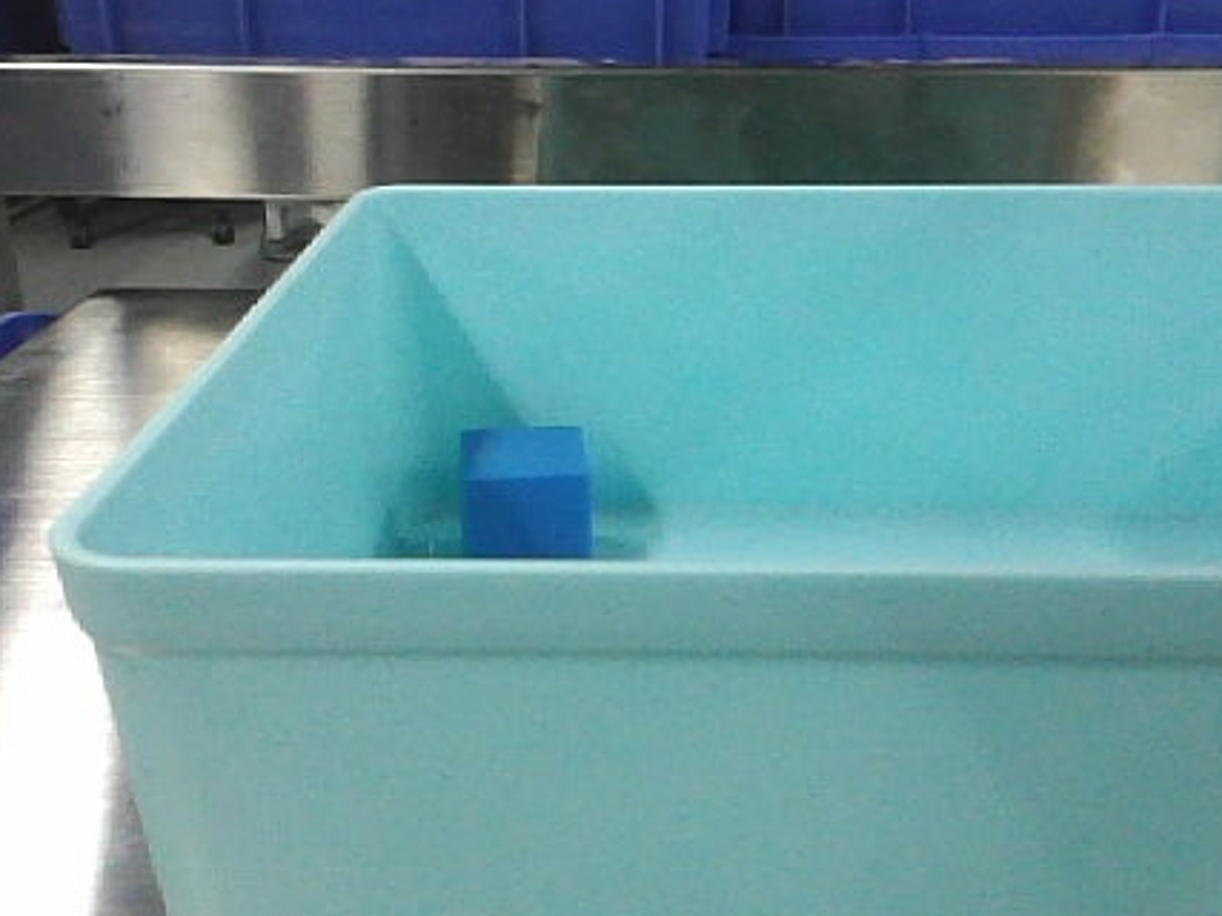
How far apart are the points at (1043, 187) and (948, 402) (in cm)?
6.7
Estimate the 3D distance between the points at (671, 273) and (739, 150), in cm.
23.4
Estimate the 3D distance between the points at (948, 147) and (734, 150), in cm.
9.4
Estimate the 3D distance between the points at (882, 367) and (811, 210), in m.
0.051
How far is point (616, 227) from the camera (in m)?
0.410
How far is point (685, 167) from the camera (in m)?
0.630
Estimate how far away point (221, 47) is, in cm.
70.2
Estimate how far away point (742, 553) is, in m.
0.411
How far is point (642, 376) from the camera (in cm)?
42.3
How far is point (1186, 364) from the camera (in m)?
0.416
